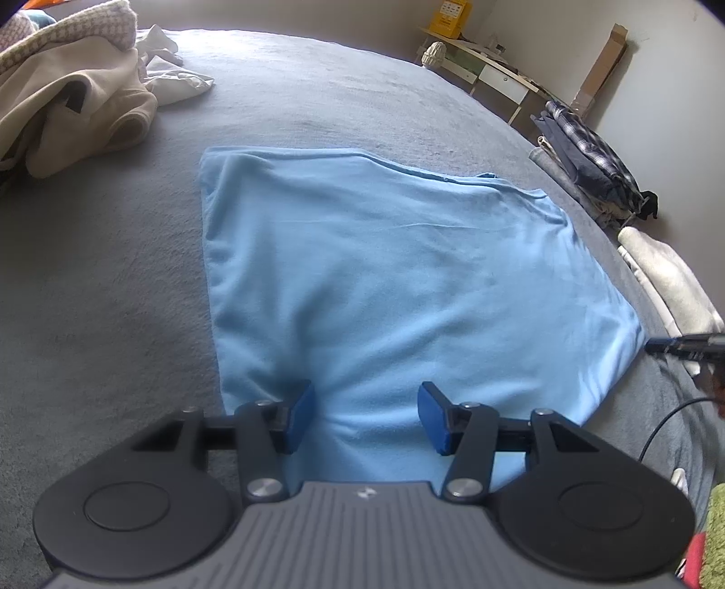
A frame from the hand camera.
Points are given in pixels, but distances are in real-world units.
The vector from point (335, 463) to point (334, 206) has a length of 17.8 cm.
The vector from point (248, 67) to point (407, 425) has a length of 56.6 cm.
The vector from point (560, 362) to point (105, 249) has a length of 33.9 cm.
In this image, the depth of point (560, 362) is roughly 24.1 cm.
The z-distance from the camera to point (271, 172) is 23.5 cm.
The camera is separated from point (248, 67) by 42.7 cm.
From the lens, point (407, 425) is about 16.2 cm away.
